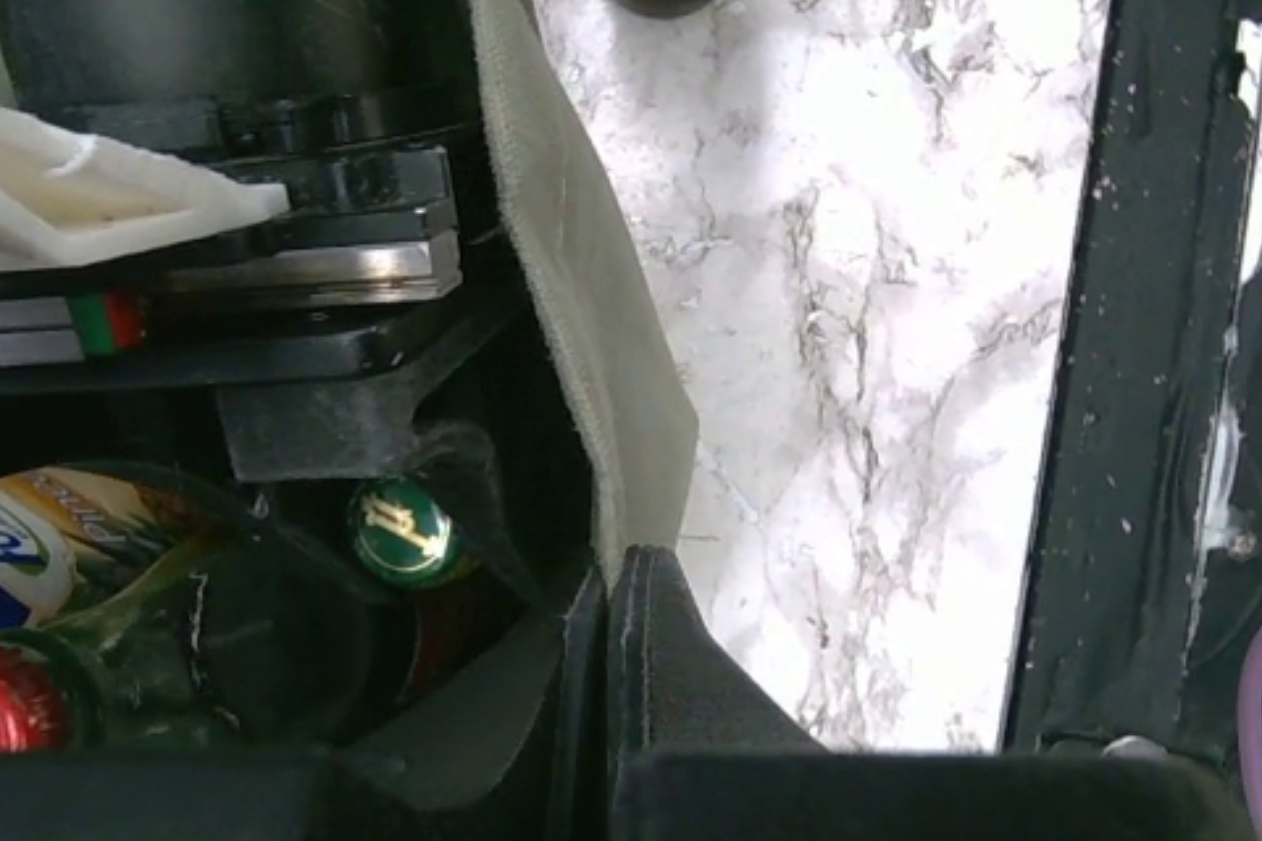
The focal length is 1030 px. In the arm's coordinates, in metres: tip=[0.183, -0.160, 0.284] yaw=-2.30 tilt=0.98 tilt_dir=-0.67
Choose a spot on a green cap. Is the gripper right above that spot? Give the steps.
Green cap: at (406, 537)
Spot straight below the gripper: (698, 560)
Error right in the image ≈ -0.047 m
Error up in the image ≈ 0.006 m
Image right, in the arm's axes = (cos(yaw), sin(yaw)) = (cos(-2.30), sin(-2.30)) = (-0.666, -0.746)
Image up, in the arm's axes = (-sin(yaw), cos(yaw)) = (0.746, -0.666)
Move = error right * image right + error up * image up = -0.047 * (-0.666, -0.746) + 0.006 * (0.746, -0.666) = (0.036, 0.031) m
Goal = tip + move = (0.183, -0.160) + (0.036, 0.031) = (0.219, -0.129) m
Distance to move = sqrt(0.036^2 + 0.031^2) = 0.048 m
Lined up (within 0.02 m)? 0.048 >= 0.02, so no
